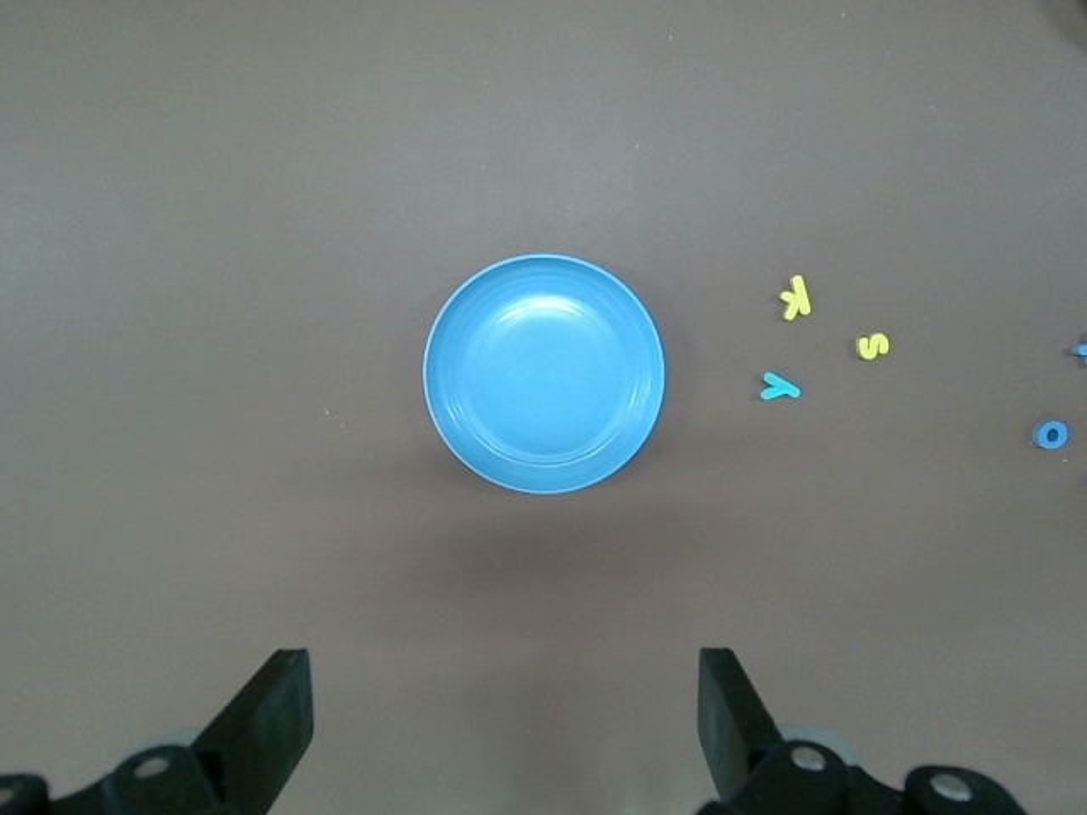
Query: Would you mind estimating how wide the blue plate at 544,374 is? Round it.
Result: 0.20 m
